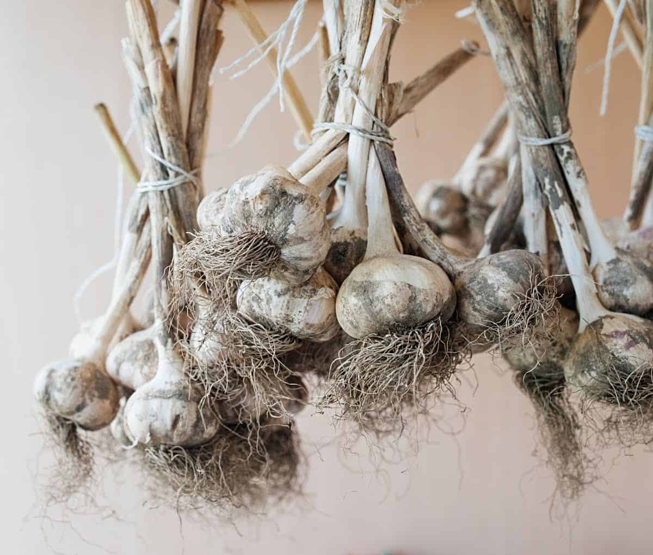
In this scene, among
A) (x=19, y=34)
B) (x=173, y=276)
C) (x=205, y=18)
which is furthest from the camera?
(x=19, y=34)

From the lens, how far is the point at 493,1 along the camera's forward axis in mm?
555

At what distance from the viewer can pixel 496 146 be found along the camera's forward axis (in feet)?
3.48

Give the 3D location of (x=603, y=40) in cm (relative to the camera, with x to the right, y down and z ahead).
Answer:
(48, -41, 119)

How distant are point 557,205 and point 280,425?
28cm

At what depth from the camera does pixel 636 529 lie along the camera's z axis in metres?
1.09

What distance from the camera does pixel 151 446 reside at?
0.52m

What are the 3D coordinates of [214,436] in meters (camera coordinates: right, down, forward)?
(-0.09, 0.12, 0.54)

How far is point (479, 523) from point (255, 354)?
2.47 feet

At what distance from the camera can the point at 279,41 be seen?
55 cm

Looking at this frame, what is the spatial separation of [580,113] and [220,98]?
2.01ft

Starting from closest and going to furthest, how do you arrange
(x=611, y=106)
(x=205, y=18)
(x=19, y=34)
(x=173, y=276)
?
(x=173, y=276) → (x=205, y=18) → (x=19, y=34) → (x=611, y=106)

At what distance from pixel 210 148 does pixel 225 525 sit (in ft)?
2.00

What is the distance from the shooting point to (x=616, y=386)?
0.49 meters

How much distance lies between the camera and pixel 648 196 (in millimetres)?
660

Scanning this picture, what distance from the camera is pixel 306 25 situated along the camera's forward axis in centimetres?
112

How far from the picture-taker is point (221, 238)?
42cm

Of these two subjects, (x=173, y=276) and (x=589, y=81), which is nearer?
(x=173, y=276)

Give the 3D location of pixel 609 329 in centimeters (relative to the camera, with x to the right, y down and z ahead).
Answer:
(20, 4, 49)

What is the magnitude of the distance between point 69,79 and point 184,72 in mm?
541

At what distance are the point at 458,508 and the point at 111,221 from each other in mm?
694

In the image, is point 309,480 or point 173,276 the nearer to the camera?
point 173,276

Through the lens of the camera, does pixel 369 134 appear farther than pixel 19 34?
No
